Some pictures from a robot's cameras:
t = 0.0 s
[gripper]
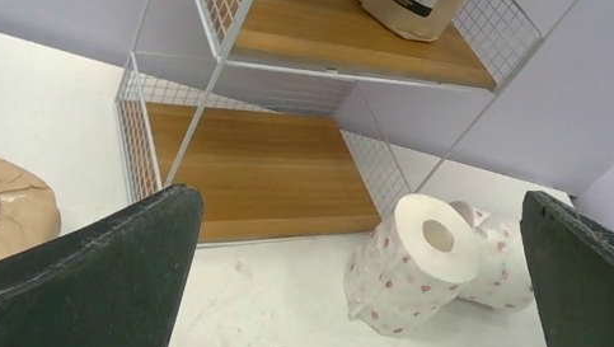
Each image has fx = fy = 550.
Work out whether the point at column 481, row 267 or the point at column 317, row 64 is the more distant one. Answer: the point at column 481, row 267
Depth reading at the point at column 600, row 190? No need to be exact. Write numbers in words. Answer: ninety-six centimetres
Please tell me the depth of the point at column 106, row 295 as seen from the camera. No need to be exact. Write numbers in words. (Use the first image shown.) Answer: eleven centimetres
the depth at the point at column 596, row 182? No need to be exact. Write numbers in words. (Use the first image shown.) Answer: ninety-seven centimetres
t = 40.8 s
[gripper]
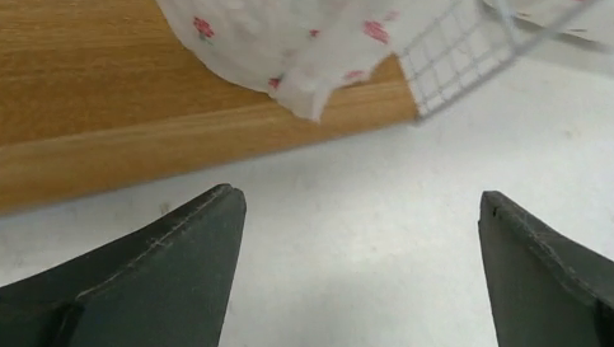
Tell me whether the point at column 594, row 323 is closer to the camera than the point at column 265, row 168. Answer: yes
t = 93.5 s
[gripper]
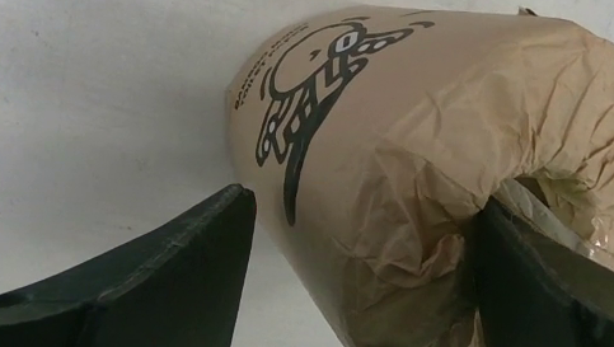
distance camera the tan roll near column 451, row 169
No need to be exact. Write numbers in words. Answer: eleven centimetres
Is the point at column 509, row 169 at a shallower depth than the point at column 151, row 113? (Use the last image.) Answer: yes
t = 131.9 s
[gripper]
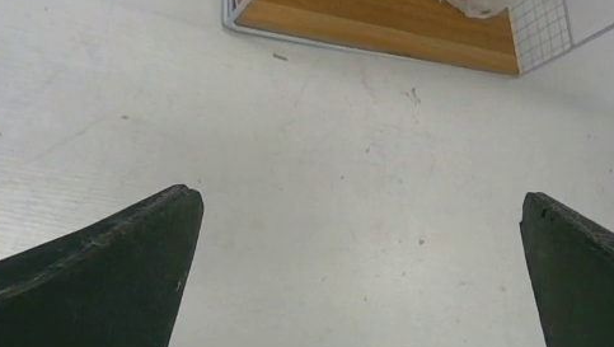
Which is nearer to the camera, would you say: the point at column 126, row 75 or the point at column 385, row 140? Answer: the point at column 126, row 75
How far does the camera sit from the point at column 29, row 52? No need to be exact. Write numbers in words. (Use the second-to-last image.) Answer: eighteen centimetres
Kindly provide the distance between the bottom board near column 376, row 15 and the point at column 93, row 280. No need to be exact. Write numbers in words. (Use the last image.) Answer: forty centimetres
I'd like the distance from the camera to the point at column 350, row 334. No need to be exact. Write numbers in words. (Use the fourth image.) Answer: forty centimetres
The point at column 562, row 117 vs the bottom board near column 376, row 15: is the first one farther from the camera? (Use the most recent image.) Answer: yes
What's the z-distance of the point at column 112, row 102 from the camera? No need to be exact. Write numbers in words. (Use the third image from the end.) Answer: twenty centimetres
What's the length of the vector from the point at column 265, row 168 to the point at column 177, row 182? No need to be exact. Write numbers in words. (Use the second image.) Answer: four centimetres
